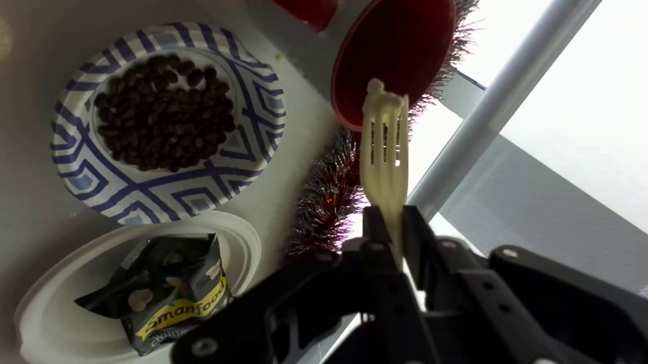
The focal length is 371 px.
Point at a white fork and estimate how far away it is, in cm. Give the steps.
Location: (383, 167)
Opposite edges: (360, 174), (408, 175)
Size in pixels = sqrt((408 - 360)^2 + (175 - 174)^2) = 48 px
Physical size ≈ 2.3 cm
Depth = focal length * physical size / size in pixels = 371 * 2.3 / 48 = 17.8 cm
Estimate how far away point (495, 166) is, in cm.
45.9
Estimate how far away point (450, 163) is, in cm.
48.5
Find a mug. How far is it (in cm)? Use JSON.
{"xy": [392, 56], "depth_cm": 23.9}
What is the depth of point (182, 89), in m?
0.25
